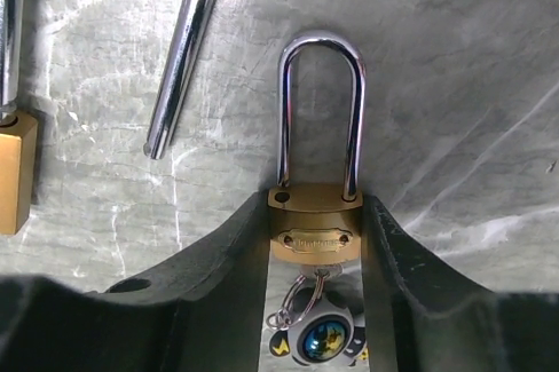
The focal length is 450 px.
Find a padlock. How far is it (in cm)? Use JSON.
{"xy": [314, 215], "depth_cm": 13.9}
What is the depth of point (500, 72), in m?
0.121
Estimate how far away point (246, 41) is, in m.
0.116
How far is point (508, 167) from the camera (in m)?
0.142
